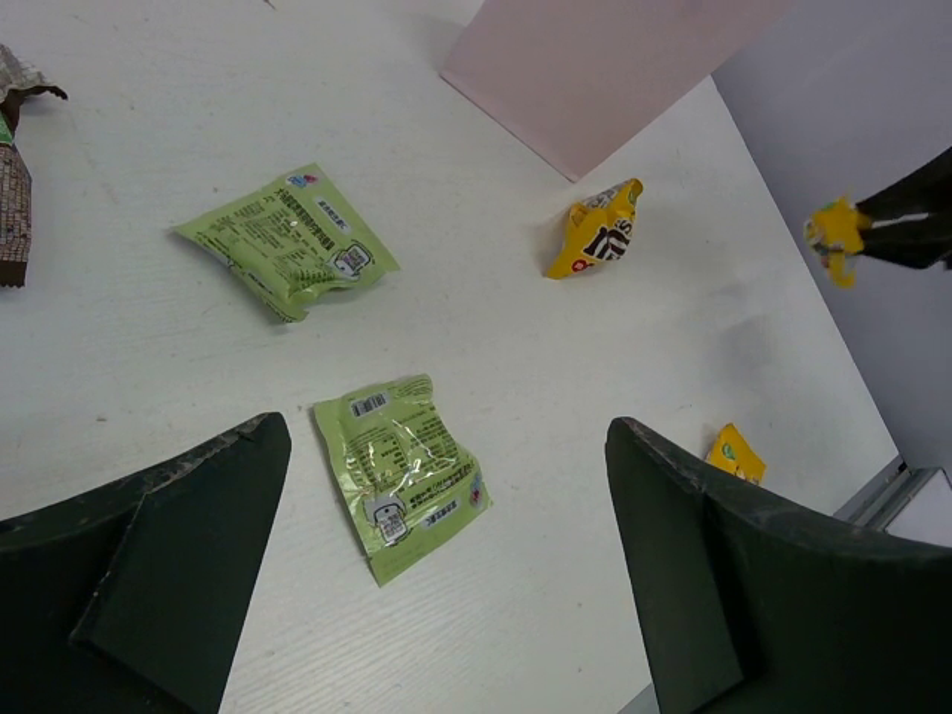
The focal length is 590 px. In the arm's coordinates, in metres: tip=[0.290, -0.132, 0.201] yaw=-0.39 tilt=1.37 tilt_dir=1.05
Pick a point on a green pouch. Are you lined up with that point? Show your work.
Green pouch: pixel (411, 484)
Where the gripper would land if it went straight down: (260, 531)
Offset right in the image ≈ 0.075 m
Offset up in the image ≈ 0.030 m
Image right, in the arm's axes = (cos(yaw), sin(yaw)) = (cos(-0.39), sin(-0.39)) = (0.925, -0.380)
Image up, in the arm's axes = (-sin(yaw), cos(yaw)) = (0.380, 0.925)
Move = offset right * image right + offset up * image up = 0.075 * (0.925, -0.380) + 0.030 * (0.380, 0.925) = (0.081, -0.001) m
New position = tip + move = (0.290, -0.132) + (0.081, -0.001) = (0.371, -0.133) m
Length of the move = sqrt(0.081^2 + (-0.001)^2) = 0.081 m
Lined up (within 0.02 m)? 0.081 >= 0.02, so no
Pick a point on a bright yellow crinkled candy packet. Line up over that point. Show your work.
Bright yellow crinkled candy packet: pixel (600, 223)
Where the gripper would land if it went straight down: (260, 531)
Offset right in the image ≈ 0.203 m
Offset up in the image ≈ 0.237 m
Image right, in the arm's axes = (cos(yaw), sin(yaw)) = (cos(-0.39), sin(-0.39)) = (0.925, -0.380)
Image up, in the arm's axes = (-sin(yaw), cos(yaw)) = (0.380, 0.925)
Move = offset right * image right + offset up * image up = 0.203 * (0.925, -0.380) + 0.237 * (0.380, 0.925) = (0.278, 0.142) m
New position = tip + move = (0.290, -0.132) + (0.278, 0.142) = (0.568, 0.010) m
Length of the move = sqrt(0.278^2 + 0.142^2) = 0.312 m
Lined up to begin with (within 0.02 m)? 0.312 >= 0.02, so no
